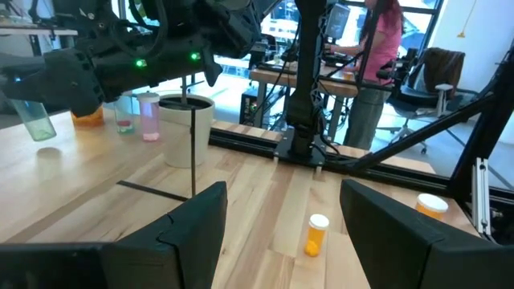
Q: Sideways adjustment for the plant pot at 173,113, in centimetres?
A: Left 17.7 centimetres.
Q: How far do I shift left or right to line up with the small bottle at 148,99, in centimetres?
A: Left 15.2 centimetres.
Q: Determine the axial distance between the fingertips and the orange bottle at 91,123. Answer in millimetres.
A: ~262 millimetres.
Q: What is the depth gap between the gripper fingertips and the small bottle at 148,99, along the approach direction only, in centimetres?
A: ~23.4 centimetres.
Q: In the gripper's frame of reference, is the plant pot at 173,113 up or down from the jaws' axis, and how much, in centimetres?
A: Down 5.5 centimetres.
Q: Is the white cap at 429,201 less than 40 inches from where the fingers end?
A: Yes.
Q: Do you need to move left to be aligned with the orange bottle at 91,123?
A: Yes.
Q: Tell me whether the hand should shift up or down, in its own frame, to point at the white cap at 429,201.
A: Down.
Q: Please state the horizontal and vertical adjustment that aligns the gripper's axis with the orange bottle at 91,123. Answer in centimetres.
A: Left 25.1 centimetres, then down 3.9 centimetres.
